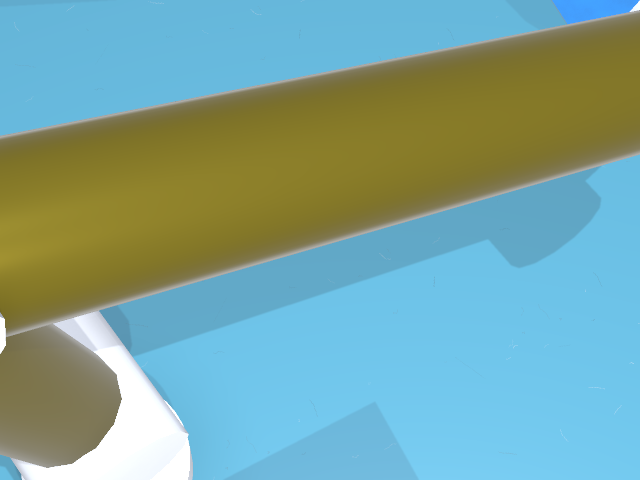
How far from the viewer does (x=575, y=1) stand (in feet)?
4.868

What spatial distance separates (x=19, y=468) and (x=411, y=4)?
39.6cm

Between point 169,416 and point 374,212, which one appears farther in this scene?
point 169,416

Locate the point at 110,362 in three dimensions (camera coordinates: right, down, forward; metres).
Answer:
(-0.084, 0.049, 0.442)

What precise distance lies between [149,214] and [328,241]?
2.51 inches

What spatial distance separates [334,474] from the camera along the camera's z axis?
0.579 meters

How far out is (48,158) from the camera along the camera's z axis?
10.23 inches

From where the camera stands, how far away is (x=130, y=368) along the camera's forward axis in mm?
449

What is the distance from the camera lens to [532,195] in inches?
25.60

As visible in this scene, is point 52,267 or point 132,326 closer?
point 52,267

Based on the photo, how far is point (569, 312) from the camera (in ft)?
2.043

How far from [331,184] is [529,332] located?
0.350 m

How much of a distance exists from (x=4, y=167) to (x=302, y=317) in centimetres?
36.8

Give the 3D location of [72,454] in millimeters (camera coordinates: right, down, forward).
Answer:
(-92, 80, 409)

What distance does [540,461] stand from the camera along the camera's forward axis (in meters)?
0.588

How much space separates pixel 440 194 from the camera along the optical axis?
32.0 centimetres

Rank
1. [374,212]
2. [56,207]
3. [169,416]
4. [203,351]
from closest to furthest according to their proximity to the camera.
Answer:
[56,207] → [374,212] → [169,416] → [203,351]

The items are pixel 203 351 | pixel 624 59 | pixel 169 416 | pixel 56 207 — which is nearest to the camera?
pixel 56 207

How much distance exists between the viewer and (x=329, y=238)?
30.8 cm

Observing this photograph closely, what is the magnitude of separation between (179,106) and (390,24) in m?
0.426

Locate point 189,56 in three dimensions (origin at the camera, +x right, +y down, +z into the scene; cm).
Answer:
(-8.0, -11.3, 67.4)

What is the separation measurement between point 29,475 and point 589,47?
0.266 m

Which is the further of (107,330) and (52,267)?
(107,330)
